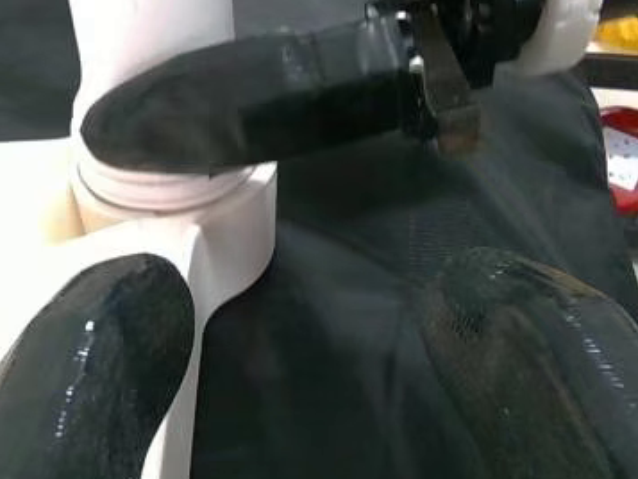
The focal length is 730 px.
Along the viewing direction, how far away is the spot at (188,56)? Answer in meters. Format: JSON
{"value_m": 0.150}
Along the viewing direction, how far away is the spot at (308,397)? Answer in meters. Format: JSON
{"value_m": 0.180}
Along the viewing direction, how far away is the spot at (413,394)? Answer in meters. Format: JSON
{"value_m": 0.179}
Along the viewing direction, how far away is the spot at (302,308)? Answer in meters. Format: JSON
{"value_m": 0.200}
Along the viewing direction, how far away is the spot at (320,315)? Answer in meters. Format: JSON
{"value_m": 0.197}
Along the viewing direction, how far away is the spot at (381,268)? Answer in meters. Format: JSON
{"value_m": 0.210}
